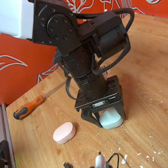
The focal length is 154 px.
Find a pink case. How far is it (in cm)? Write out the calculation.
Position in the image: (64, 132)
Edge pixels: (54, 140), (74, 126)
Span in the image = √((74 - 54)² + (140 - 126)²) = 24 px
True span ≈ 6.2 cm
Distance = focal length · true span / span in the image = 154 · 6.2 / 24 = 39.8 cm
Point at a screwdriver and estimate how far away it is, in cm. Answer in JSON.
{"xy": [29, 108], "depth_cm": 54.1}
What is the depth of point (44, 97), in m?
0.581
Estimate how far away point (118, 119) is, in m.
0.376
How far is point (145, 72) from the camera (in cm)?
48.4
